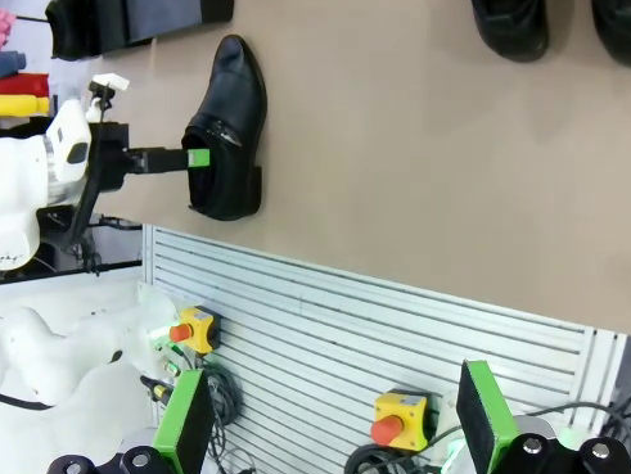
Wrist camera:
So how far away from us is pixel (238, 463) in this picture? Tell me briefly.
Roughly 994 mm from the viewpoint.
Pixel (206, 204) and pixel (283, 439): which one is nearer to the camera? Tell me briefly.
That's pixel (206, 204).
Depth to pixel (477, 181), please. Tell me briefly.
That's 477 mm.
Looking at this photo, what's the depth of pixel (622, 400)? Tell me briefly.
Looks like 1098 mm.
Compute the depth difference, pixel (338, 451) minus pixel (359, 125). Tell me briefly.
by 251 mm
